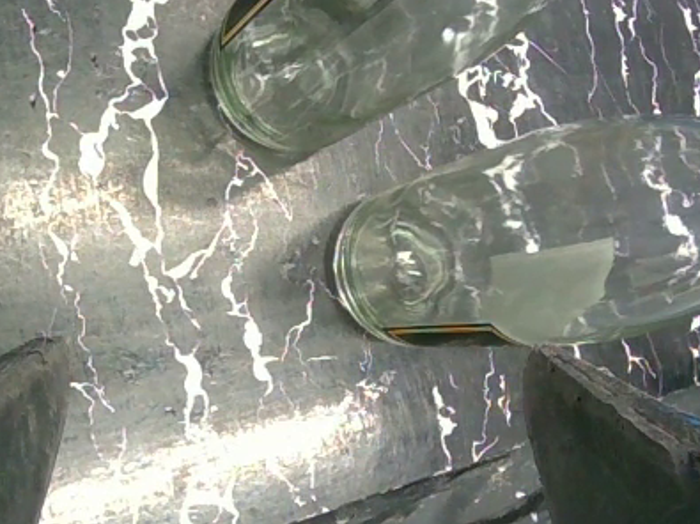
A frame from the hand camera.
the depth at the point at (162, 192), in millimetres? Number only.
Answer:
348
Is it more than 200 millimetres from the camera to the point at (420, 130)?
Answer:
Yep.
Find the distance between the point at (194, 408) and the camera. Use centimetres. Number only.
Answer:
34.4
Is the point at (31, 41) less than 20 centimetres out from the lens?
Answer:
Nope.
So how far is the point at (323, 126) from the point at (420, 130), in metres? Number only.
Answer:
0.105
